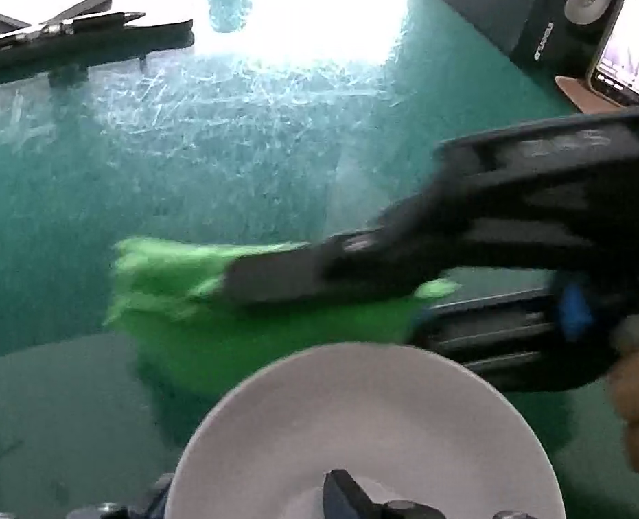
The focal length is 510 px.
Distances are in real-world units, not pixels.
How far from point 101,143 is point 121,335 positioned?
0.123m

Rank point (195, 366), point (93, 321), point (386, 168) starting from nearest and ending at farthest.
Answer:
1. point (195, 366)
2. point (93, 321)
3. point (386, 168)

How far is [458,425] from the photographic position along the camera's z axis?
0.130 m

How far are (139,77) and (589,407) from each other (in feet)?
1.025

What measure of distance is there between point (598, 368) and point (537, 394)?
0.057m

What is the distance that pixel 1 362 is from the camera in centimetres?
17.2

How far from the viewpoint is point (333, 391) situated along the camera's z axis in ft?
0.422

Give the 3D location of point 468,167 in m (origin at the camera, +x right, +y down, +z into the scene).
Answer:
(0.035, -0.022, 0.115)

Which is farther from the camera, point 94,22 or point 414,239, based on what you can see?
point 94,22

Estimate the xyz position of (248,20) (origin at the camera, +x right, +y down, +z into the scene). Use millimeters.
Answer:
(-49, -188, 365)

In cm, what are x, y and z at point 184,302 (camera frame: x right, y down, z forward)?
(-3.9, 1.2, 14.4)

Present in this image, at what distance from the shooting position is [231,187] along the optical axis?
0.248m

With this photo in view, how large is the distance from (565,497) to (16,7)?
47.1 cm

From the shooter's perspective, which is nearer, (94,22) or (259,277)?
(259,277)

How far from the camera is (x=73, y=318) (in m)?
0.190

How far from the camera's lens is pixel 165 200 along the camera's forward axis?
0.237 m

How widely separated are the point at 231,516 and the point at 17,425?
102 millimetres

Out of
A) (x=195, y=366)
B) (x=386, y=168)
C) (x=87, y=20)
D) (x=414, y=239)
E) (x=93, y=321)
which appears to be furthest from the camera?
(x=87, y=20)

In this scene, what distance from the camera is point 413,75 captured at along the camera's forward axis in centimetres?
35.0

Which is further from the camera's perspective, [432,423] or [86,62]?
[86,62]

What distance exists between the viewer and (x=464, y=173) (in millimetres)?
114

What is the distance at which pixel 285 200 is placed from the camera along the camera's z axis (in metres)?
0.248

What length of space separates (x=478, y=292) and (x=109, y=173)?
190 millimetres
